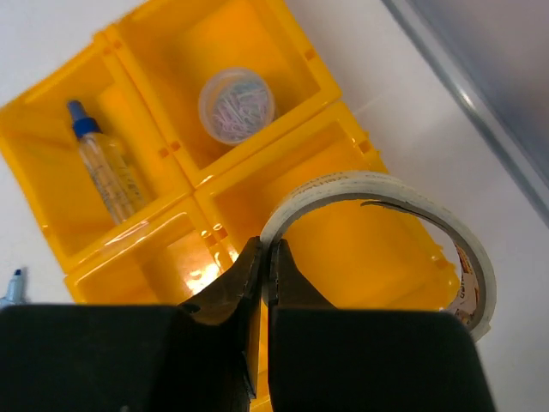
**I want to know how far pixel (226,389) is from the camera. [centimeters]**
approximately 6.0 centimeters

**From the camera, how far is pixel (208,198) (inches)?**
approximately 9.1 inches

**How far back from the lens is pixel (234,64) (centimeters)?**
approximately 30.9 centimeters

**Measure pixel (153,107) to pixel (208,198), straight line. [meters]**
approximately 0.077 meters

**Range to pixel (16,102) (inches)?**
approximately 11.4 inches

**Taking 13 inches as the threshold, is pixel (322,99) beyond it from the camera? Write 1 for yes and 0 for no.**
0

